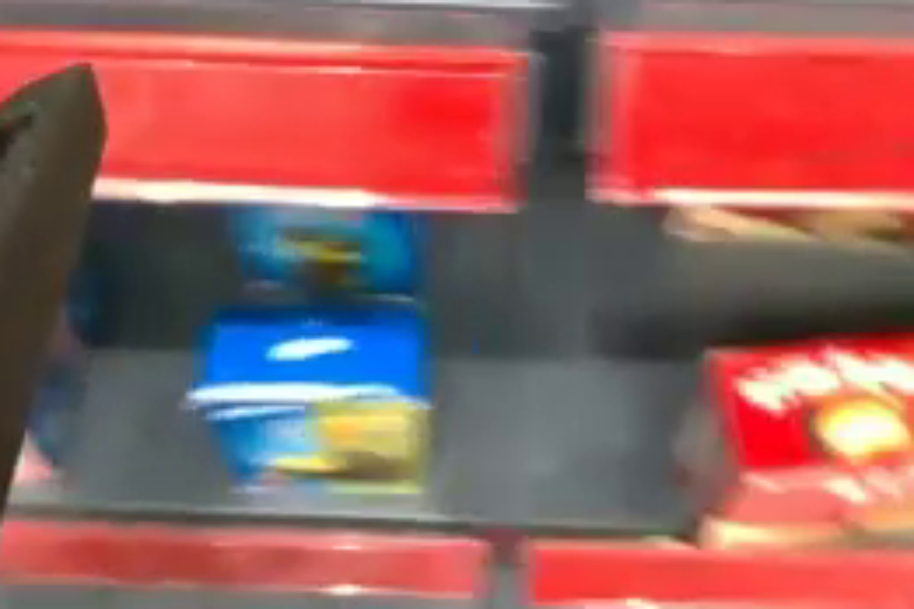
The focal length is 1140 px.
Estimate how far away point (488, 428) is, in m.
0.585
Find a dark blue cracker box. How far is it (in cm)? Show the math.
Pixel: (306, 393)
Edge pixels: (190, 397), (425, 397)
Size in the image = 425 - 190 = 235 px
True size ~ 9.8 cm
Depth = focal length * true size / size in the image = 1140 * 9.8 / 235 = 47.5 cm
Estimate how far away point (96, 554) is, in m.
0.557
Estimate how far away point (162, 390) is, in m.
0.583
